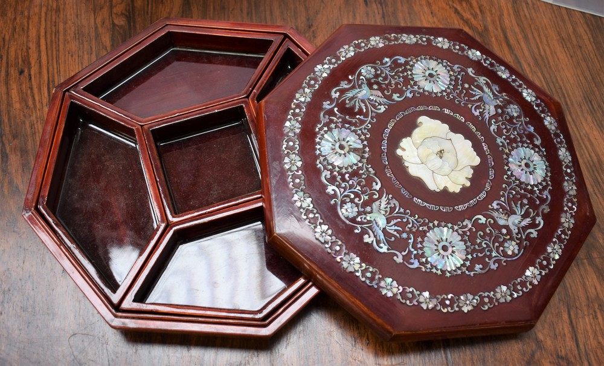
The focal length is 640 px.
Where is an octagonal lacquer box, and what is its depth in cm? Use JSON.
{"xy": [421, 183], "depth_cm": 53.7}
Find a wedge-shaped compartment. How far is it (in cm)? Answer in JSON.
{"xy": [101, 196], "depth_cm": 56.5}
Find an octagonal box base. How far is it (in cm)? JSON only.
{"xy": [168, 181], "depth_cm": 57.9}
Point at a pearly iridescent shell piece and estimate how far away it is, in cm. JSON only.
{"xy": [438, 156], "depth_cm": 55.1}
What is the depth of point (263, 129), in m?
0.531
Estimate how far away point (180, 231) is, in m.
0.538
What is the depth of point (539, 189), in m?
0.561
